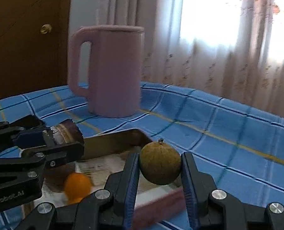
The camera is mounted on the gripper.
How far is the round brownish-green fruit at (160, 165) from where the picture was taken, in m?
Around 0.105 metres.
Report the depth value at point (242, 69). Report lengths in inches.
Close to 49.0 inches.
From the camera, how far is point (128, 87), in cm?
Around 44.8 centimetres.
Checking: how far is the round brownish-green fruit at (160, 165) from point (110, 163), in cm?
That's roughly 21.2 centimetres.
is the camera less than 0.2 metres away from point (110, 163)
no
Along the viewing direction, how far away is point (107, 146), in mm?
Point (107, 146) sits about 312 millimetres away.
